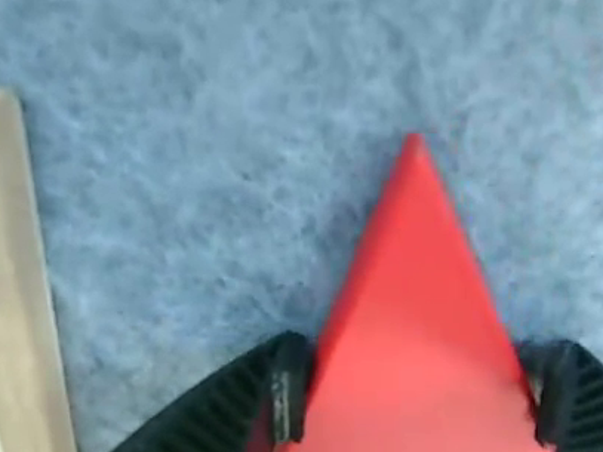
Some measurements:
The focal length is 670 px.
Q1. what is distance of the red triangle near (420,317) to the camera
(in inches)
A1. It's roughly 4.1 inches from the lens.

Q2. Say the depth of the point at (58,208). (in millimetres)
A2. It's 110 millimetres away.

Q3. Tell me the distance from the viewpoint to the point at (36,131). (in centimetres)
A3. The depth is 10.4 centimetres.

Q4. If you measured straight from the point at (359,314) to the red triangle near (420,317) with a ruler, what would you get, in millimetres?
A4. It comes to 10 millimetres.

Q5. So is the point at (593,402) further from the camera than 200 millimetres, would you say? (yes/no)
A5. no

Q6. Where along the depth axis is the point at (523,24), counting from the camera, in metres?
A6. 0.090 metres from the camera.

